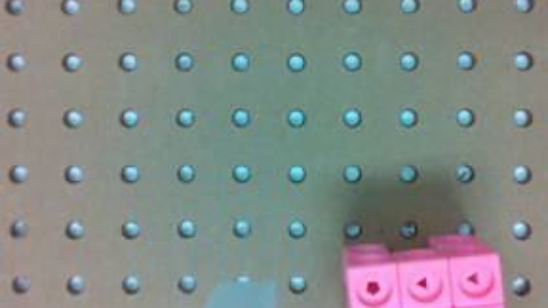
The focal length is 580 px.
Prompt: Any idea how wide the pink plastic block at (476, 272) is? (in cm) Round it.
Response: 2cm.

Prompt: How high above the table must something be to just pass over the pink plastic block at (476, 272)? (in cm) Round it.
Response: 4cm.

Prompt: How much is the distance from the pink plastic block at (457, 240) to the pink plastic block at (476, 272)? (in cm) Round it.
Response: 3cm.

